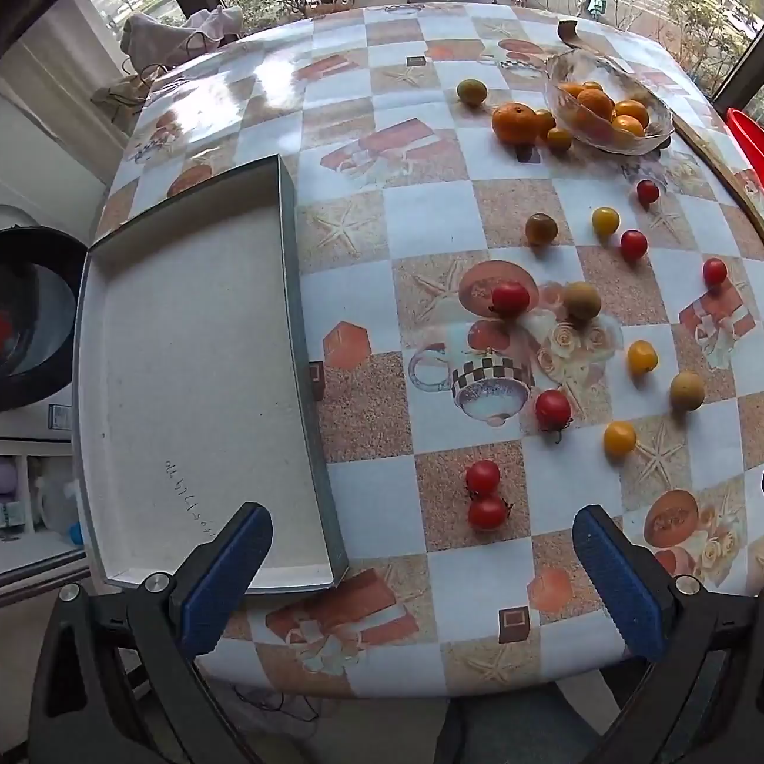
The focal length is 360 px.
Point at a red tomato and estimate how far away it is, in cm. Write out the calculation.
Location: (486, 513)
Edge pixels: (468, 512), (508, 512)
Apparent size = 508 - 468 = 40 px
Physical size ≈ 2.3 cm
Distance from the camera = focal length · physical size / apparent size = 360 · 2.3 / 40 = 20.7 cm
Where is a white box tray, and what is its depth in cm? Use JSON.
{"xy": [196, 409], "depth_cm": 21.7}
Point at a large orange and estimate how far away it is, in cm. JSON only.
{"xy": [516, 123], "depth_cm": 21.1}
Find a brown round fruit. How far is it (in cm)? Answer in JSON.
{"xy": [581, 298], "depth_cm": 20.3}
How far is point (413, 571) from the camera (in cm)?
20.8
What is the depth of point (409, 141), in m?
0.24
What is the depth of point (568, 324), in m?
0.22
